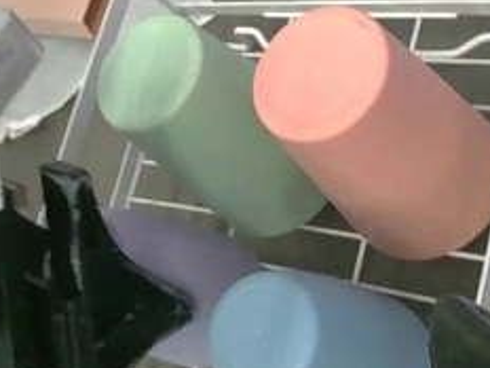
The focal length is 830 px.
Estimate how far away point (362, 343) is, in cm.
34.4
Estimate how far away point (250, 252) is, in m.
0.478
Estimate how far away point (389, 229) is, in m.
0.394
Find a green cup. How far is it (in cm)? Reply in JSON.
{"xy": [176, 89], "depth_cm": 37.1}
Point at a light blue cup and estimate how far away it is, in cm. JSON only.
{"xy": [322, 354], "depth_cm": 32.4}
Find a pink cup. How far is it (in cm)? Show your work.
Position in the image: (387, 140)
Opposite edges: (322, 189), (435, 76)
Apparent size = sqrt((435 - 322)**2 + (189 - 76)**2) = 160 px
Actual size ~ 6.8 cm
Depth = focal length * actual size / apparent size = 830 * 6.8 / 160 = 35.3 cm
